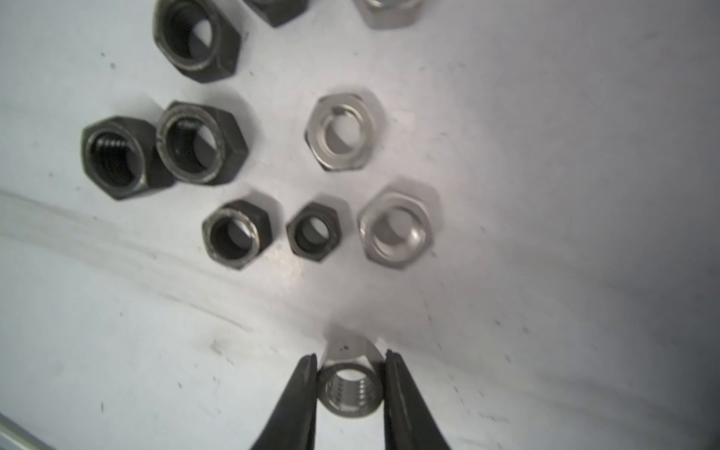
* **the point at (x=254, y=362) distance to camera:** 11 cm.
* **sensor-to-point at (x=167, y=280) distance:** 10 cm.
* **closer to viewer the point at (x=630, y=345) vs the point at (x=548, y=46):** The point at (x=548, y=46).
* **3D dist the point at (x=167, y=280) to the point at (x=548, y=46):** 16 cm.
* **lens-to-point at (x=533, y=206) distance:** 9 cm.
